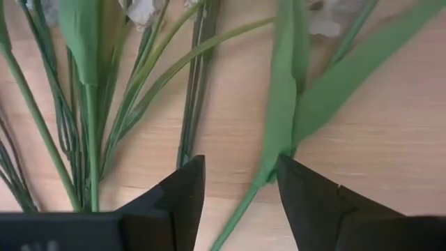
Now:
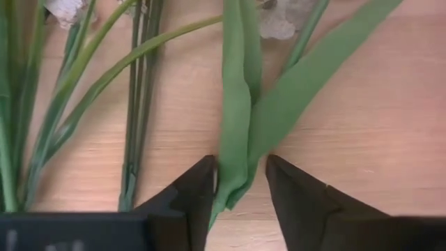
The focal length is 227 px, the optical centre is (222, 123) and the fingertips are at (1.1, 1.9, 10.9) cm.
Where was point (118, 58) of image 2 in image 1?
[180, 55]
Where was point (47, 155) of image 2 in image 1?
[121, 134]
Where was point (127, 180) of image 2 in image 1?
[182, 159]
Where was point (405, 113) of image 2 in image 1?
out of view
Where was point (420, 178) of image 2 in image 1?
out of view
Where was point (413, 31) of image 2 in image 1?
out of view
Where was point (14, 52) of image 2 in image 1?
[101, 50]
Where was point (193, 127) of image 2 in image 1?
[241, 117]
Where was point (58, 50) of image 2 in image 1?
[134, 49]
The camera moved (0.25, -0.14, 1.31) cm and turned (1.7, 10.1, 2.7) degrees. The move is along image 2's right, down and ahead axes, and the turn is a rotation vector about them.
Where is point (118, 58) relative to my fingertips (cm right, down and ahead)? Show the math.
In image 1: (180, 55)
Lens distortion: small, but the shift is too small to rely on once the turn is undone
Depth ~ 9.9 cm
Right of the camera = (x - centre x) * depth / focal length = (118 - 222) * 9.9 / 227 = -4.5 cm
Down from the camera = (y - centre y) * depth / focal length = (58 - 123) * 9.9 / 227 = -2.8 cm
Offset = (right, down, depth) - fingertips = (-4.5, -2.8, 9.9) - (1.1, 1.9, 10.9) = (-5.6, -4.7, -1.0) cm
Would closing now pinch that exact spot? no
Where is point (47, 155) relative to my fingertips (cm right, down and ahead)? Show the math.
In image 1: (121, 134)
Lens distortion: small, but the shift is too small to rely on once the turn is undone
Depth ~ 10.6 cm
Right of the camera = (x - centre x) * depth / focal length = (47 - 222) * 10.6 / 227 = -8.2 cm
Down from the camera = (y - centre y) * depth / focal length = (155 - 123) * 10.6 / 227 = 1.5 cm
Offset = (right, down, depth) - fingertips = (-8.2, 1.5, 10.6) - (1.1, 1.9, 10.9) = (-9.3, -0.4, -0.3) cm
Would closing now pinch that exact spot? no
